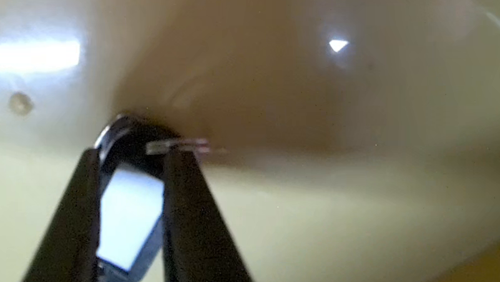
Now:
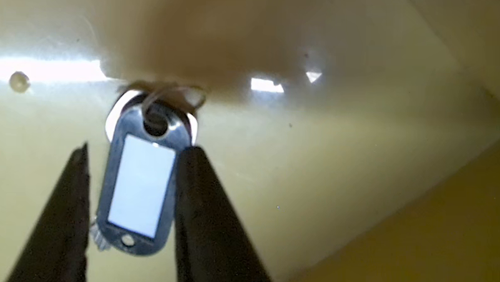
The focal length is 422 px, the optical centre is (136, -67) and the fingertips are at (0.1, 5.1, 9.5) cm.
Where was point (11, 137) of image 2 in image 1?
[16, 164]
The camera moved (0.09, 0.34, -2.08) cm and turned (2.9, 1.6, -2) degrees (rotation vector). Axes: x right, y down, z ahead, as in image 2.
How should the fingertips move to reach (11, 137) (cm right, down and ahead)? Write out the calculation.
Match in image 1: (16, 164)
Lens distortion: small
Without the rotation = (16, 164) rotated by (-2.9, -1.6, 2) degrees = (-9, 190)
Disparity in y = 190 − 137 = 53 px
Pixels from centre = 190 − (-67) = 257 px
Depth = (focal length × move down − pixels from centre × move ahead) ÷ disparity = (422 × 0.34 − 257 × (-2.08)) ÷ 53 = (143.48 − (-534.56)) ÷ 53 = 678.04 ÷ 53 = 12.8 cm
Right of the camera ≈ -3.8 cm
Down from the camera ≈ 5.8 cm
From the fingertips = (right, down, depth) − fingertips = (-3.8, 5.8, 12.8) − (0.1, 5.1, 9.5) = (-3.9, 0.7, 3.3) cm
Would closing now pinch that exact spot? no
